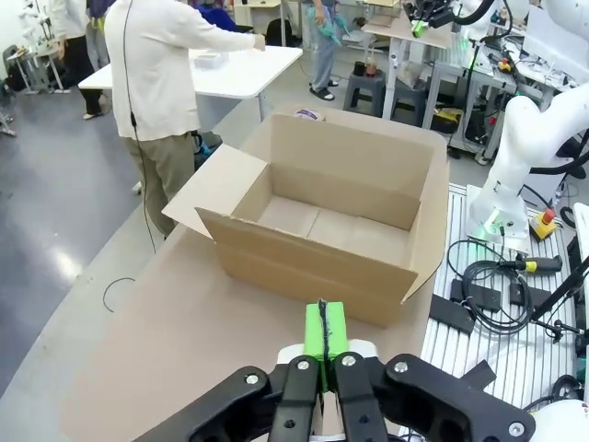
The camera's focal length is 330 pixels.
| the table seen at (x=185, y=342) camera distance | 23 in. |
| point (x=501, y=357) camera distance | 26 in. |
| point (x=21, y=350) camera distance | 53 in. |
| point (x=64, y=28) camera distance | 84 in. |
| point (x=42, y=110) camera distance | 131 in. |
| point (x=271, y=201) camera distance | 32 in. |
